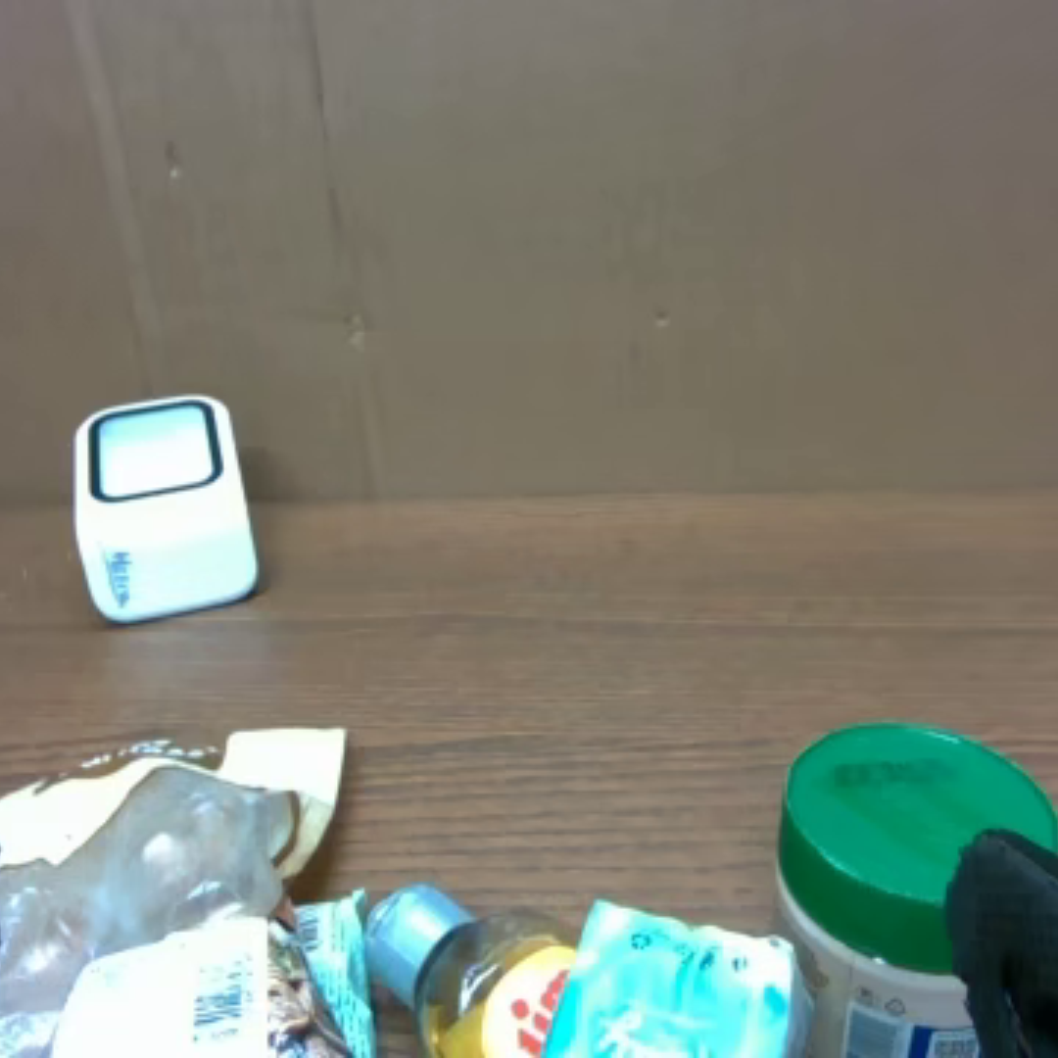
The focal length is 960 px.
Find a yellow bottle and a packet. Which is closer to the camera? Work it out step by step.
Yellow bottle: at (477, 971), depth ≈ 25.8 cm
Packet: at (686, 988), depth ≈ 21.0 cm
Compare the depths: 21.0 < 25.8
Closer: packet
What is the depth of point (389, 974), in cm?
27.4
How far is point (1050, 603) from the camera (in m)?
0.475
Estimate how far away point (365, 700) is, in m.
0.444
